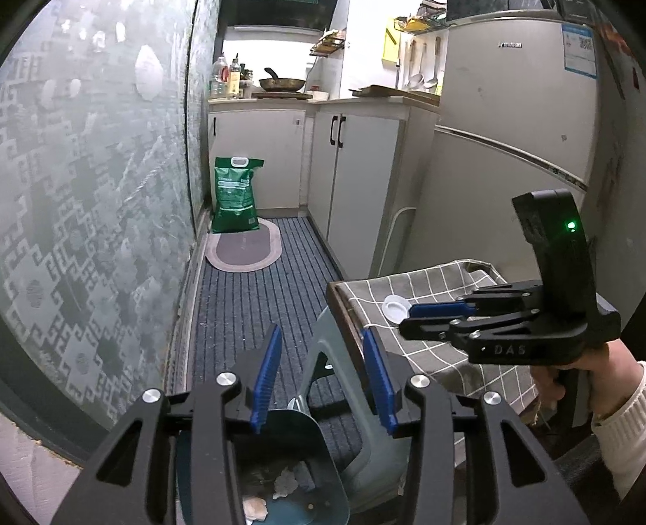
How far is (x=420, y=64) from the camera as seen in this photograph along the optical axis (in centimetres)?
101.9

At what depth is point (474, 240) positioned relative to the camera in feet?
1.485

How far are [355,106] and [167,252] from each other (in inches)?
31.12

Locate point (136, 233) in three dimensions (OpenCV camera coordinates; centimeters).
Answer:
(-38.7, -6.3, 42.1)

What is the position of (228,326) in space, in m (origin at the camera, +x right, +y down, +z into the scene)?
(-0.326, 0.218, 0.810)

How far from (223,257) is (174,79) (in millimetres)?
820

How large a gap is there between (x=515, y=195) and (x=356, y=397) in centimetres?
41.2

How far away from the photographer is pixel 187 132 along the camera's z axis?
77.0cm

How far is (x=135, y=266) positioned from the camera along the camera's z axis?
1.348 feet

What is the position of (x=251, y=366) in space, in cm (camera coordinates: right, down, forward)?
(-2.7, 3.9, 8.8)

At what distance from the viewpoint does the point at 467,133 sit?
1.376 ft

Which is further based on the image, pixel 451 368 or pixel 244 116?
pixel 244 116

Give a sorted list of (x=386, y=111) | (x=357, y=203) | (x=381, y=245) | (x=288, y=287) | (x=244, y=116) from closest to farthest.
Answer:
1. (x=386, y=111)
2. (x=381, y=245)
3. (x=357, y=203)
4. (x=288, y=287)
5. (x=244, y=116)

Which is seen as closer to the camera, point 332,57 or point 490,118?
point 490,118

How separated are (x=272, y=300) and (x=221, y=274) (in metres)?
0.282

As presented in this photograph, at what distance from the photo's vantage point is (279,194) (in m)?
1.483

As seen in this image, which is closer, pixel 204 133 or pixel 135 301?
pixel 135 301

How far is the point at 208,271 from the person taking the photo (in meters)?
1.043

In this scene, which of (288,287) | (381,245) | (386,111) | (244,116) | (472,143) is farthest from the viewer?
(244,116)

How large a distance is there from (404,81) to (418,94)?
2.242ft

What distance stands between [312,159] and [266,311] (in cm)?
92.6

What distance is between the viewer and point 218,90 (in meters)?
1.070

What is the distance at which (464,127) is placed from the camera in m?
0.427
